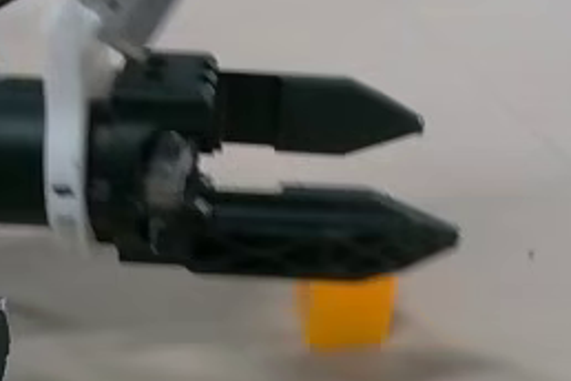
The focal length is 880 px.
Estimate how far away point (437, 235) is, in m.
0.269
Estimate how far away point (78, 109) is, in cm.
25.2
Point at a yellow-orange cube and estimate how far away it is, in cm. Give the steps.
Position in the image: (344, 313)
Opposite edges: (302, 317), (392, 310)
Size in pixels = √((392 − 302)² + (317 − 310)²) = 90 px
Real size ≈ 3.2 cm
Depth = focal length × real size ÷ size in pixels = 880 × 3.2 ÷ 90 = 31.3 cm
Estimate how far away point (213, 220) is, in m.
0.260
